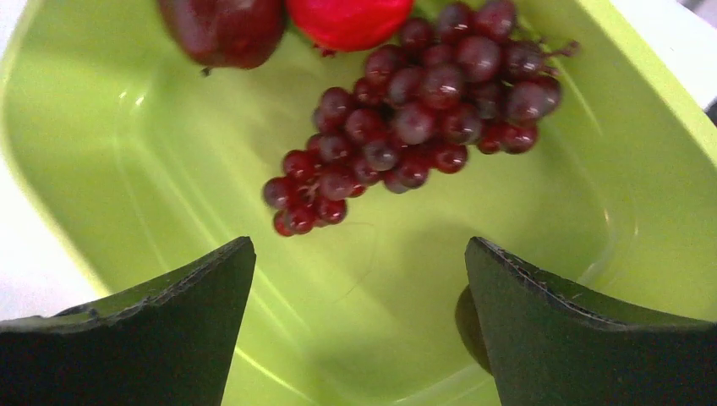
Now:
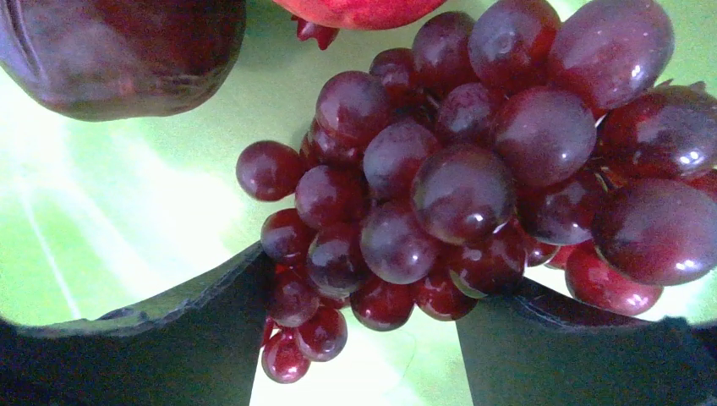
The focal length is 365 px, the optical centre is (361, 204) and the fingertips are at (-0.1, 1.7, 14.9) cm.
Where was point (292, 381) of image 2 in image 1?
[300, 233]
